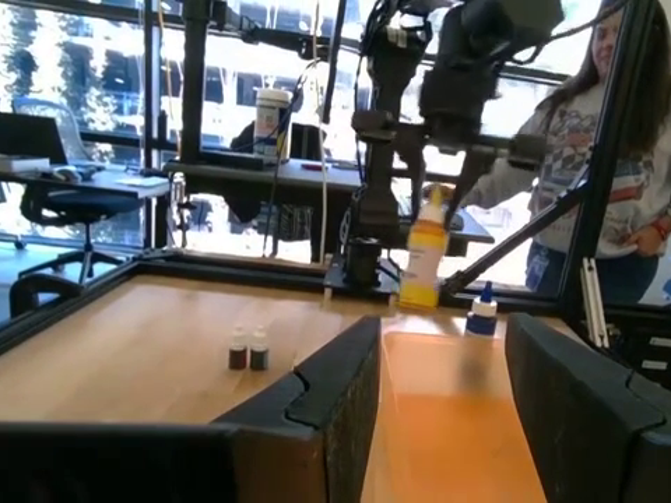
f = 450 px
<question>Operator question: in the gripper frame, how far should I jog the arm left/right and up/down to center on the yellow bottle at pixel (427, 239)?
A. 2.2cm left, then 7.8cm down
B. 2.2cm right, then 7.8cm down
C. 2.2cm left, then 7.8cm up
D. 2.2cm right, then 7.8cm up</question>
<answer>B. 2.2cm right, then 7.8cm down</answer>
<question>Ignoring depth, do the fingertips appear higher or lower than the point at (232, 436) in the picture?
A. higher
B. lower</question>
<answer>A. higher</answer>
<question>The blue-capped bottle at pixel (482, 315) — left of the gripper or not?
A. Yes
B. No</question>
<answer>B. No</answer>
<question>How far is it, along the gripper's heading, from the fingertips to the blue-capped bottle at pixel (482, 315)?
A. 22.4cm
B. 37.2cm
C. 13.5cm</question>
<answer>B. 37.2cm</answer>
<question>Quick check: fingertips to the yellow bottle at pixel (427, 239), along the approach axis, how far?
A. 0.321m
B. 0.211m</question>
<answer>A. 0.321m</answer>
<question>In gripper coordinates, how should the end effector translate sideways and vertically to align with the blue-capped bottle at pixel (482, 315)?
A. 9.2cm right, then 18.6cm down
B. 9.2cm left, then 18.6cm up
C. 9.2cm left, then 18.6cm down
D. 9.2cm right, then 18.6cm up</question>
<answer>A. 9.2cm right, then 18.6cm down</answer>
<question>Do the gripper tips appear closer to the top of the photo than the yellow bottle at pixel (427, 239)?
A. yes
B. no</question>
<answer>B. no</answer>
